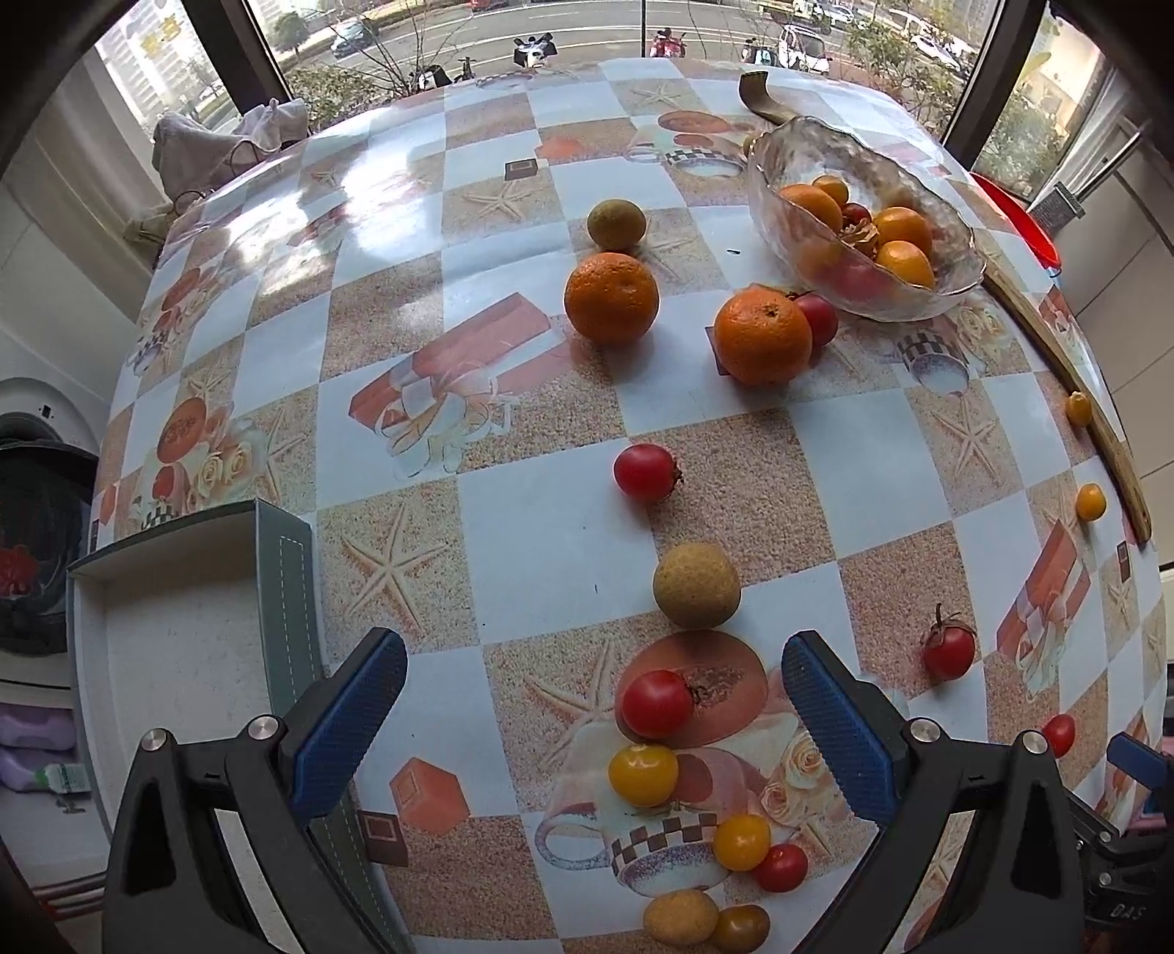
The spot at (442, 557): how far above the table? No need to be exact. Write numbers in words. zero millimetres
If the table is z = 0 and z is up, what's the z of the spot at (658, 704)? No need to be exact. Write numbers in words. eighteen millimetres
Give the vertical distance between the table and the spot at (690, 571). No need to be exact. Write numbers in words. twenty-two millimetres
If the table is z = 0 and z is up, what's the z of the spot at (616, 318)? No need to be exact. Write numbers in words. twenty-one millimetres
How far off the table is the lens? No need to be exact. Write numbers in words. one hundred fifty-five millimetres
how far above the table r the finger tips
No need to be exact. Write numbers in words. twenty millimetres
